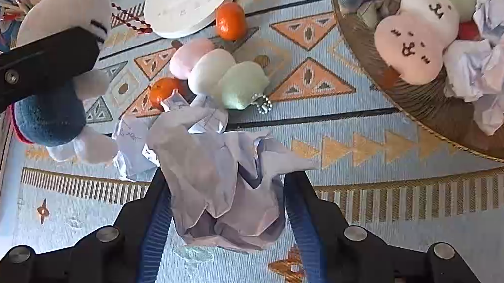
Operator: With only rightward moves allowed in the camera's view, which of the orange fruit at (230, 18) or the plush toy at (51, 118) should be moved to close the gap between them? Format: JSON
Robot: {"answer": "the plush toy"}
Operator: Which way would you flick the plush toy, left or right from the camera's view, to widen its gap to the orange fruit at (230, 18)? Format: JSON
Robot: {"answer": "left"}
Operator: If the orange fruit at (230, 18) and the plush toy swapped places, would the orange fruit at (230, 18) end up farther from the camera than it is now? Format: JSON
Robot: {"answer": "no"}
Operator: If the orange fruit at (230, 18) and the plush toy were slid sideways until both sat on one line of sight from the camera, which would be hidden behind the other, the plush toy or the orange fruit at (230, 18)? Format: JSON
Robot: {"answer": "the orange fruit"}
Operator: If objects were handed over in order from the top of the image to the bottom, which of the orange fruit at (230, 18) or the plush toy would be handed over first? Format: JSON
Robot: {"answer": "the orange fruit"}
